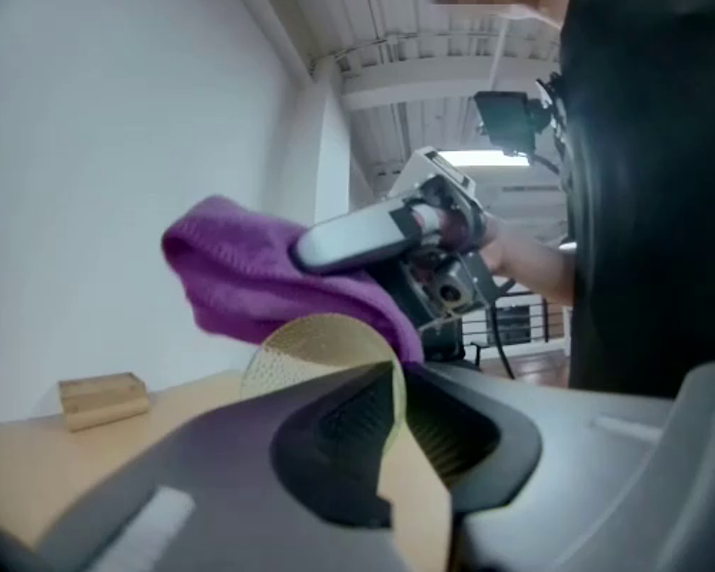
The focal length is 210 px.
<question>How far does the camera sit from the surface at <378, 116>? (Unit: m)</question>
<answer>1.714</answer>
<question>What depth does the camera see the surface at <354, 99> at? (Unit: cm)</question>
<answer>129.2</answer>
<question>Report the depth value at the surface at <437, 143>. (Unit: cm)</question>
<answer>207.9</answer>
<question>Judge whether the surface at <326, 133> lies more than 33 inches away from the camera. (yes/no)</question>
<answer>Yes</answer>
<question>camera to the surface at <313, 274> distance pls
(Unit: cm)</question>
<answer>10.1</answer>
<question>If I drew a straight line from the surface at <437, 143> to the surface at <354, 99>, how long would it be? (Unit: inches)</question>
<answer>50.4</answer>
